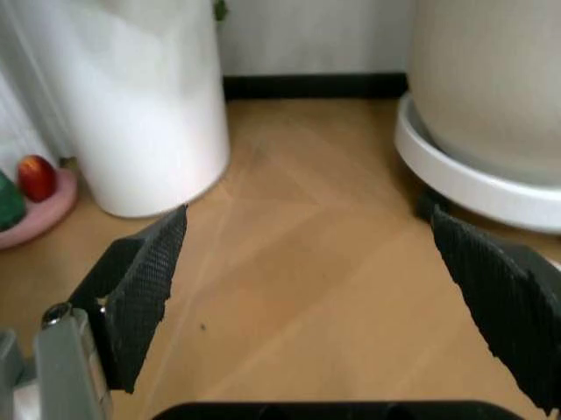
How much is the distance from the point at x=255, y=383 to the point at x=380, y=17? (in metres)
My estimate is 0.771 metres.
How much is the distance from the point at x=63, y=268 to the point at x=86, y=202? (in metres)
My estimate is 0.162 metres.
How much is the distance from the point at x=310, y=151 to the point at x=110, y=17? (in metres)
My estimate is 0.474 metres.
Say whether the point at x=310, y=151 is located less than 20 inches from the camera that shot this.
No.
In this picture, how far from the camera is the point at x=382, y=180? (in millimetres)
Its depth is about 636 millimetres.
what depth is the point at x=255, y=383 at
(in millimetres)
Depth: 385 millimetres.
